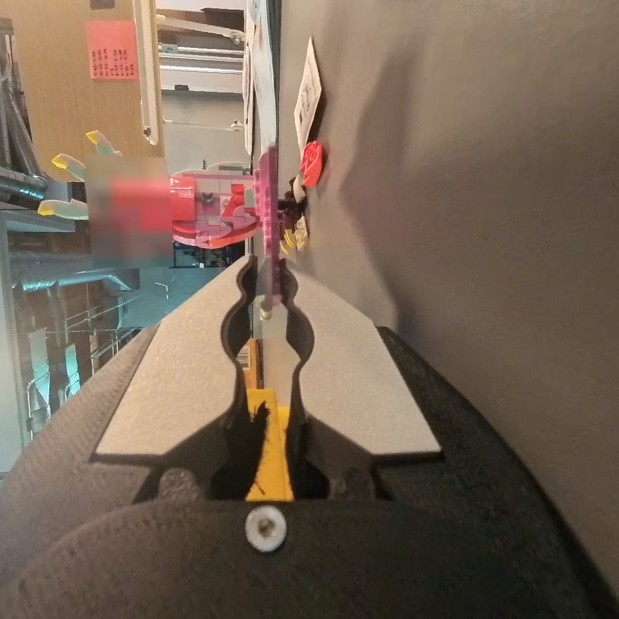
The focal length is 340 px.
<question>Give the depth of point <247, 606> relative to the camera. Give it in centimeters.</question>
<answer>4.4 centimeters</answer>
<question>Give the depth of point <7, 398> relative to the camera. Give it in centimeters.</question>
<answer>254.9 centimeters</answer>
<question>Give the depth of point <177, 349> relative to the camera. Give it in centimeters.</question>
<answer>8.4 centimeters</answer>
